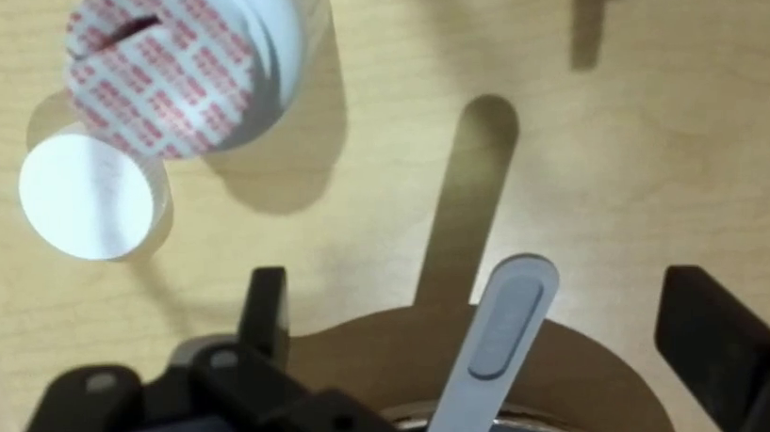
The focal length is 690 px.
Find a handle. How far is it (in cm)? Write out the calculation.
Location: (499, 335)
Opposite edges: (464, 341), (520, 367)
Apparent span = √((520 - 464)² + (367 - 341)²) = 62 px
Physical span ≈ 1.9 cm
Distance = focal length · physical span / apparent span = 690 · 1.9 / 62 = 21.1 cm
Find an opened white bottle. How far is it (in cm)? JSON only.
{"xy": [184, 54], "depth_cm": 13.1}
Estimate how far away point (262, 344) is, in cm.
12.5
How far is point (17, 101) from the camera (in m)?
0.227
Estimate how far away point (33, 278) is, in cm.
25.5
